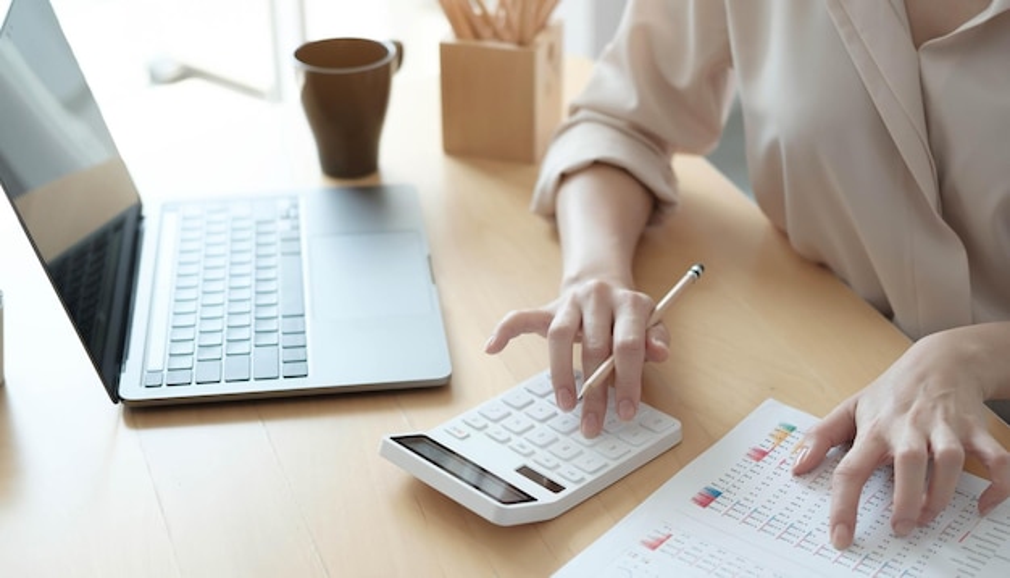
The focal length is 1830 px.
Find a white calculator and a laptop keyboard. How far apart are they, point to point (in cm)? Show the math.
White calculator: at (528, 452), depth: about 110.0 cm
Laptop keyboard: at (234, 297), depth: about 126.2 cm
Offset across the image: about 22.1 cm
Depth offset = 126.2 - 110.0 = 16.2 cm
Total distance = sqrt(offset across the image^2 + depth offset^2) = sqrt(22.1^2 + 16.2^2) = 27.4 cm
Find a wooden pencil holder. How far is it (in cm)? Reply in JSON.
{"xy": [500, 97], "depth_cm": 147.6}
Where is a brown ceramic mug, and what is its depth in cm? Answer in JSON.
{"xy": [347, 99], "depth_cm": 141.0}
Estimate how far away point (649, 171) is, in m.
1.365
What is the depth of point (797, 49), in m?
1.278
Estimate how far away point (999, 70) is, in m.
1.189
